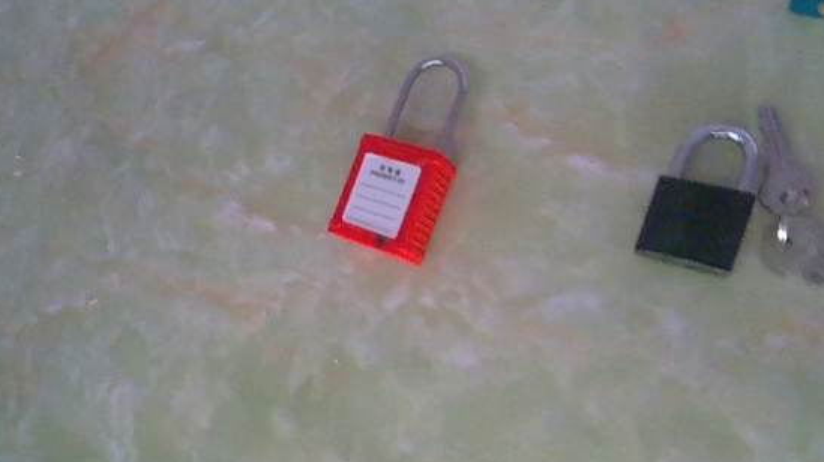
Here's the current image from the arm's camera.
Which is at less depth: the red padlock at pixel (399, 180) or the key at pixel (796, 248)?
The key.
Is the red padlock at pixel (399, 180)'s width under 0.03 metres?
No.
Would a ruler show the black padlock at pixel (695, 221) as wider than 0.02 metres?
Yes.
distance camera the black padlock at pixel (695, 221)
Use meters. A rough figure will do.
About 0.20 metres.
